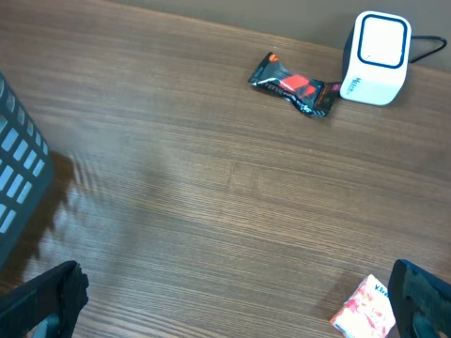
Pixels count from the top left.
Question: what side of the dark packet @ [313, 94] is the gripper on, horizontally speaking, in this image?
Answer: left

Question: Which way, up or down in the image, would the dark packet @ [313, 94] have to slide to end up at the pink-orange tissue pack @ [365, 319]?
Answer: down

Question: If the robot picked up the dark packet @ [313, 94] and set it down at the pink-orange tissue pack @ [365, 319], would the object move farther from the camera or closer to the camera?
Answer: closer

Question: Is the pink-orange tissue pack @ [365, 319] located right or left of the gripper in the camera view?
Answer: right

